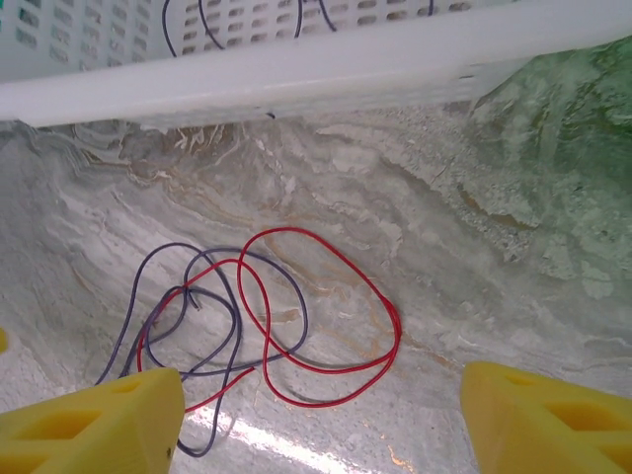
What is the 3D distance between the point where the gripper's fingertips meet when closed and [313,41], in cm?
8.7

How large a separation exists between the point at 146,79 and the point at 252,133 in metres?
0.110

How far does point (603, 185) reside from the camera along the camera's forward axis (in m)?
0.170

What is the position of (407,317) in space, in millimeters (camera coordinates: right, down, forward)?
(43, 39, 186)

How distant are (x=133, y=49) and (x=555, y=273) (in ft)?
0.828

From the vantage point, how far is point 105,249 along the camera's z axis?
0.241m

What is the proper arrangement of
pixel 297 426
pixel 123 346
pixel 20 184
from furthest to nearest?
pixel 20 184 → pixel 123 346 → pixel 297 426

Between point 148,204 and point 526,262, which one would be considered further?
point 148,204

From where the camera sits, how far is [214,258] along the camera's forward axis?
219mm

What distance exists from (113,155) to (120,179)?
0.73 inches

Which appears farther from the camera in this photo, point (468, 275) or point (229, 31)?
point (229, 31)

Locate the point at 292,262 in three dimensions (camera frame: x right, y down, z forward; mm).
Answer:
(-13, 13, 206)

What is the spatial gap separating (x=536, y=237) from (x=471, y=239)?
0.092ft

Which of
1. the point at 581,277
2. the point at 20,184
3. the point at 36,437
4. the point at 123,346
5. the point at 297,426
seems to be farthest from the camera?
the point at 20,184

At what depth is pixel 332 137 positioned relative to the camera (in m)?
0.210

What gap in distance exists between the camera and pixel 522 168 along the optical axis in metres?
0.181

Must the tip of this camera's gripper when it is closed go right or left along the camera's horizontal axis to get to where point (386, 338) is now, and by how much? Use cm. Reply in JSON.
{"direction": "right", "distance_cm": 3.3}

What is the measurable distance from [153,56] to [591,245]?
256 mm

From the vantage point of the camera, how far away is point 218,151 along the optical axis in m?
0.228

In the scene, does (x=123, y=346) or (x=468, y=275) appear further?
(x=123, y=346)

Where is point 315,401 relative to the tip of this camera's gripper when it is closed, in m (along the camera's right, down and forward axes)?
(-0.002, 0.047, 0.099)

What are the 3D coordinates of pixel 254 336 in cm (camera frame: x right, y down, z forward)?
(-3.4, 5.3, 20.6)

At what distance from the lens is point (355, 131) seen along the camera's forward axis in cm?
20.6

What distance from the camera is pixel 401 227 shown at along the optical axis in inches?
7.59

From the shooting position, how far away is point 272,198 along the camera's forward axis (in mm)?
214

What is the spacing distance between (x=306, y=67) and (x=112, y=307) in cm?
20.1

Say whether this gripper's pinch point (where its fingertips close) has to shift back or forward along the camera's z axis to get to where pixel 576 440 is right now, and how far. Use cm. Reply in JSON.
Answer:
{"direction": "back", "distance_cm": 3.5}
